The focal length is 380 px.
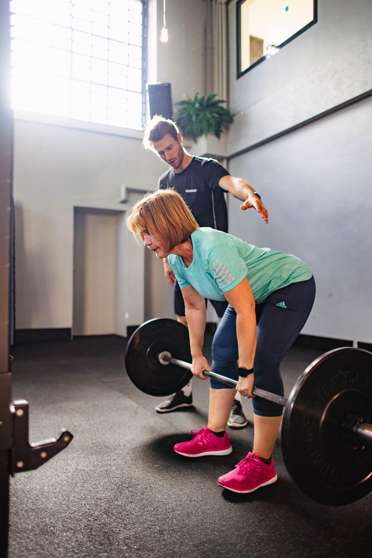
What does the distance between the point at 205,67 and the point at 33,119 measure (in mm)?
2448

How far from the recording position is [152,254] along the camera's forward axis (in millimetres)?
5309

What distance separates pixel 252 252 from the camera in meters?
1.24

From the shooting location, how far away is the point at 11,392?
2.15 ft

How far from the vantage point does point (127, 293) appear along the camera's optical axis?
4863mm

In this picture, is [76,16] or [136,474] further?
[76,16]

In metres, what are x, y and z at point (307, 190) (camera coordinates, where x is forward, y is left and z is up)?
(4.00, -1.27, 0.92)

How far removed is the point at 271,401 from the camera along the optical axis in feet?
3.56

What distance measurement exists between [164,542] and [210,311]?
4.49 meters

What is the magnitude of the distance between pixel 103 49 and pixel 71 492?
5.31 meters

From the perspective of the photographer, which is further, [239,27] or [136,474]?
[239,27]

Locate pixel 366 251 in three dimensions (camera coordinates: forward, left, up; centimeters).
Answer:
(342, -162, 25)

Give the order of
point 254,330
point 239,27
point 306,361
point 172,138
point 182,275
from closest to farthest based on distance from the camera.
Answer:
point 254,330
point 182,275
point 172,138
point 306,361
point 239,27

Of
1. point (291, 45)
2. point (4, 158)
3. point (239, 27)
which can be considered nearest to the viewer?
point (4, 158)

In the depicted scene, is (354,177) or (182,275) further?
(354,177)

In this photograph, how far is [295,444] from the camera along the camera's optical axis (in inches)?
34.0

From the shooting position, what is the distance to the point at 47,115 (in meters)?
4.46

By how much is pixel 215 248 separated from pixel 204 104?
4.38 m

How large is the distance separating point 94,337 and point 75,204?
5.60ft

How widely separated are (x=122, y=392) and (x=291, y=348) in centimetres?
234

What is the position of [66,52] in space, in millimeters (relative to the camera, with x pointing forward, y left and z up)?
(4770, 1494, 2827)

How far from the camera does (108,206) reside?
4816mm

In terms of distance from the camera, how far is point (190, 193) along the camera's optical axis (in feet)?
6.30
